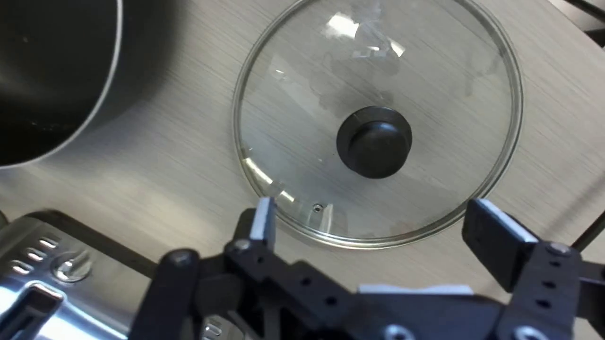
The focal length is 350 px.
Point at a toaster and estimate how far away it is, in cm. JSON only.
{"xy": [94, 283], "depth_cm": 31.8}
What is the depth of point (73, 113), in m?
0.308
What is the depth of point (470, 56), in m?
0.279
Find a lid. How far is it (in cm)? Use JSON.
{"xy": [303, 136], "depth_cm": 31.9}
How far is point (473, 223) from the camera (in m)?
0.152
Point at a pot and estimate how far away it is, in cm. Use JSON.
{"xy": [47, 80], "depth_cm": 30.9}
